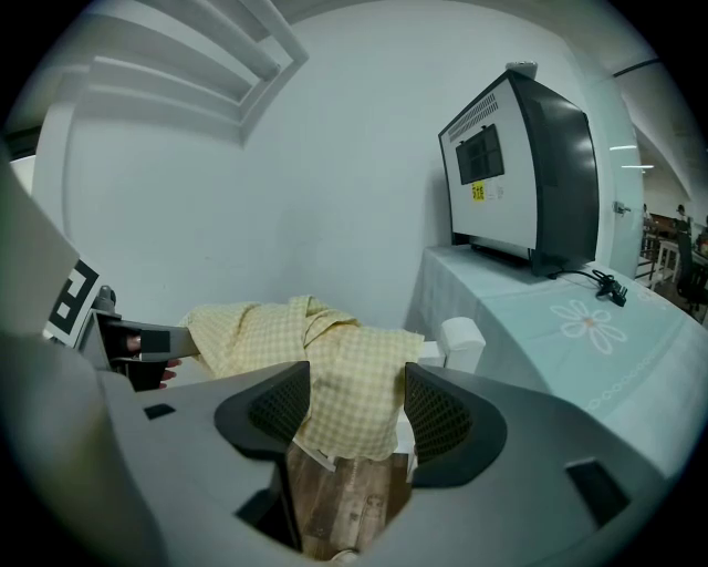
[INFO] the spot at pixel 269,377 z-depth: 0.065 meters
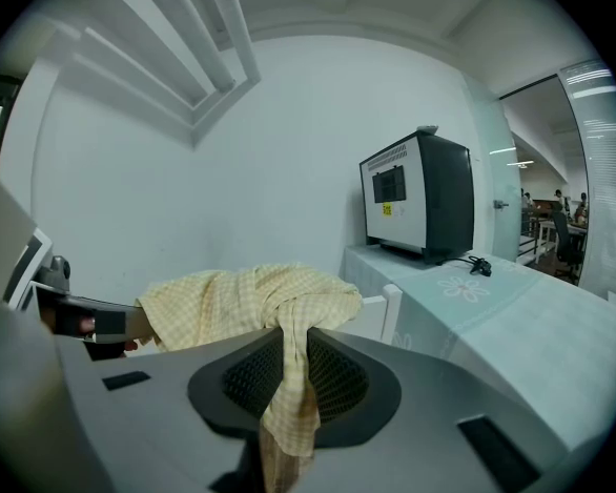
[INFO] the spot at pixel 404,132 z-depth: 0.890 meters
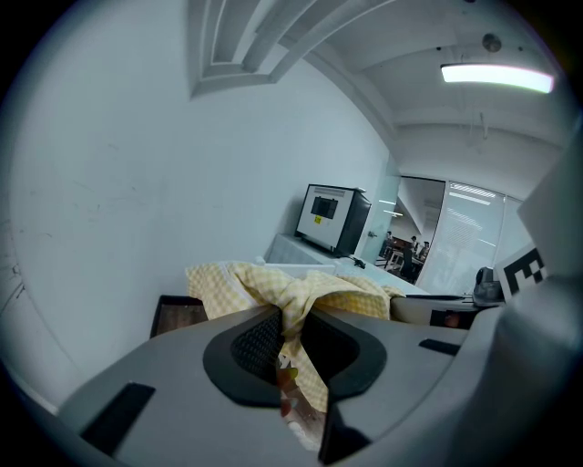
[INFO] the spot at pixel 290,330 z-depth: 0.090 meters
